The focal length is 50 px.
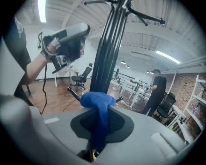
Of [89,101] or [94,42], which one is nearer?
[89,101]

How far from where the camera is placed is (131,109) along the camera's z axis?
1.557 meters

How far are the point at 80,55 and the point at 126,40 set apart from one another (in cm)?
333.4

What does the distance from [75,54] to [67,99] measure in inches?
68.76

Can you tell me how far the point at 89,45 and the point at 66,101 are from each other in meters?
3.271

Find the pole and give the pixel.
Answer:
(108, 51)

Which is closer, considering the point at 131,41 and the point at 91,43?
the point at 131,41

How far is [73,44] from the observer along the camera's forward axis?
0.106 metres

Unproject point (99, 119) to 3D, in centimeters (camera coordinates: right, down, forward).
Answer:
(-0.9, 7.7, 8.4)

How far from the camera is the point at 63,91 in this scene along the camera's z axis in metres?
1.543

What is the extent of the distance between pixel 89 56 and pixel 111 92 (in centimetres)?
276.4

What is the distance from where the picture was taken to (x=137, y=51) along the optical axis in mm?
2584

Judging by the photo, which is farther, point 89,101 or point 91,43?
point 91,43

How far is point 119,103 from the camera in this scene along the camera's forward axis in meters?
1.767

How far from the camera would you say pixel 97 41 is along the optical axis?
2821mm

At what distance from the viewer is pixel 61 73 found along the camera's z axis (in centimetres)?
220.3

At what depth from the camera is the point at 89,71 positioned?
187.4cm

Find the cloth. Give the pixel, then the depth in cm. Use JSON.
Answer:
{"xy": [96, 100], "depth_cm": 9.6}

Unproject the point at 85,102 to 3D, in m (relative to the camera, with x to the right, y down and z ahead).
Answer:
(-0.041, 0.046, 0.099)
